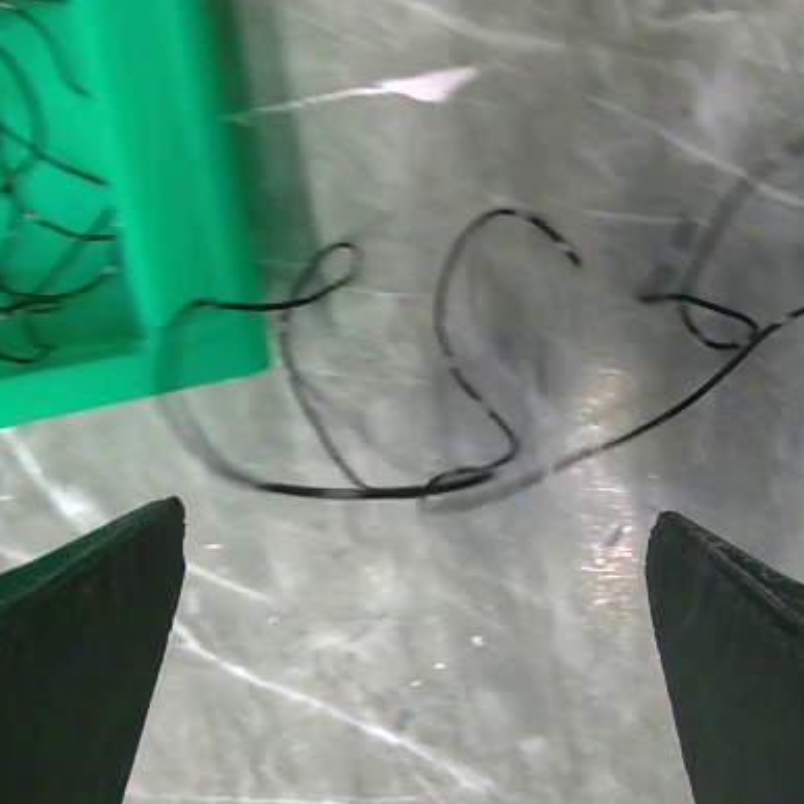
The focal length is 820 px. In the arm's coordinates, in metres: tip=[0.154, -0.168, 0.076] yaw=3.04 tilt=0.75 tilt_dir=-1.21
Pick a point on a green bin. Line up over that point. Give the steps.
Green bin: pixel (131, 32)
Where the gripper would land: (526, 446)
Gap right in the picture: about -0.081 m
Gap up in the picture: about 0.096 m
Picture right, in the arm's axes = (cos(yaw), sin(yaw)) = (cos(3.04), sin(3.04)) = (-0.995, 0.101)
Picture up, in the arm's axes = (-sin(yaw), cos(yaw)) = (-0.101, -0.995)
Move = gap right * picture right + gap up * picture up = -0.081 * (-0.995, 0.101) + 0.096 * (-0.101, -0.995) = (0.071, -0.104) m
Target = tip + move = (0.154, -0.168) + (0.071, -0.104) = (0.225, -0.272) m
Distance to move = sqrt(0.071^2 + (-0.104)^2) = 0.126 m
Lined up to begin with (within 0.02 m)? 0.126 >= 0.02, so no
